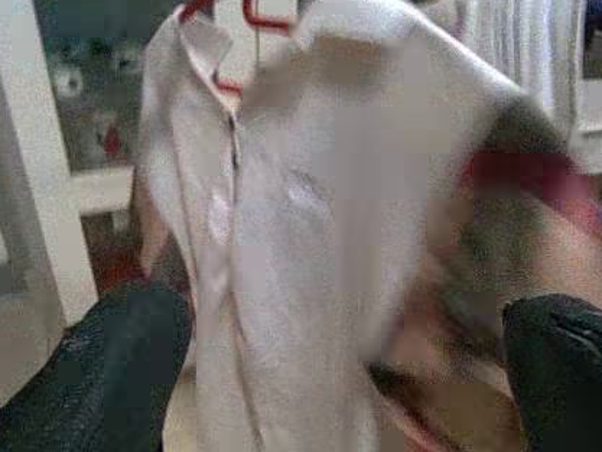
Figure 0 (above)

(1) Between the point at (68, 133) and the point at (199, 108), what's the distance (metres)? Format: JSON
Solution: {"value_m": 0.560}
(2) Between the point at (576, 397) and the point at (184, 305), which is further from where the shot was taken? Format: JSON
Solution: {"value": "point at (184, 305)"}
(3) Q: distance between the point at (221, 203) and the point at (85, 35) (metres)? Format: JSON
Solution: {"value_m": 0.572}
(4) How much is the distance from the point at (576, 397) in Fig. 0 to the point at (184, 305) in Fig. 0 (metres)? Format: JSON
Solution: {"value_m": 0.062}
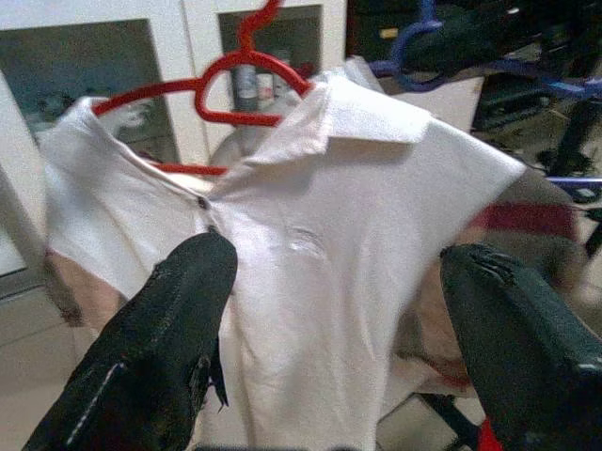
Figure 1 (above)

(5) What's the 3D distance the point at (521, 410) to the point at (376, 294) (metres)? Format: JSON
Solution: {"value_m": 0.205}
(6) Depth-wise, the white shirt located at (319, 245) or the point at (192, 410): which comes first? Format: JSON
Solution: {"value": "point at (192, 410)"}
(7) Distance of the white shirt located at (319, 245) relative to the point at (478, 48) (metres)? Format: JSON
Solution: {"value_m": 0.172}
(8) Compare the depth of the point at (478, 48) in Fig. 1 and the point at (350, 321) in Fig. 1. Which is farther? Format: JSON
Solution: {"value": "point at (350, 321) in Fig. 1"}
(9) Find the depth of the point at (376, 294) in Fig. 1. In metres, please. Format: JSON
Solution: {"value_m": 0.274}
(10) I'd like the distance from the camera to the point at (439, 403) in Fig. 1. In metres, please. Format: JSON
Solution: {"value_m": 0.925}
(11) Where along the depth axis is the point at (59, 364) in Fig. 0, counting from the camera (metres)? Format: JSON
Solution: {"value_m": 0.070}
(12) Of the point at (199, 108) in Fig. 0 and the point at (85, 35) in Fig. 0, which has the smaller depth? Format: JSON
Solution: {"value": "point at (199, 108) in Fig. 0"}
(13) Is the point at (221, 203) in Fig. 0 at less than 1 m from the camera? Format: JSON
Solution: {"value": true}
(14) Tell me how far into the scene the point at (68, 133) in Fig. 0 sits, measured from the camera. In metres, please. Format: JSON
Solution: {"value_m": 0.891}
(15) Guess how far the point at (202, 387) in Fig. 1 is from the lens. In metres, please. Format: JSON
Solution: {"value_m": 0.082}
